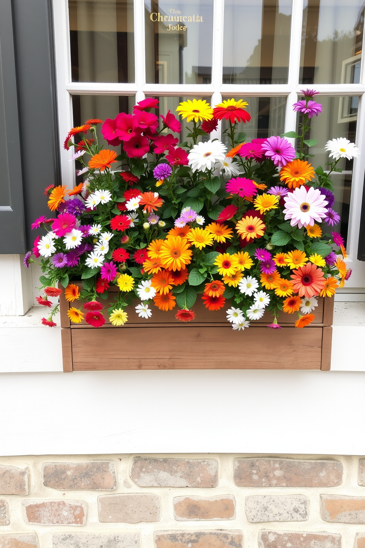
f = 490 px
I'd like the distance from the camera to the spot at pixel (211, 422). 1.131 metres.
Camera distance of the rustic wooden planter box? 1.043 metres.
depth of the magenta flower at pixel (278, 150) 0.980 metres.
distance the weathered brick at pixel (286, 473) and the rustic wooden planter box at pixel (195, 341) 0.404 metres.
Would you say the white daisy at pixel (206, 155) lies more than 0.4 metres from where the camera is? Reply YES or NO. YES.
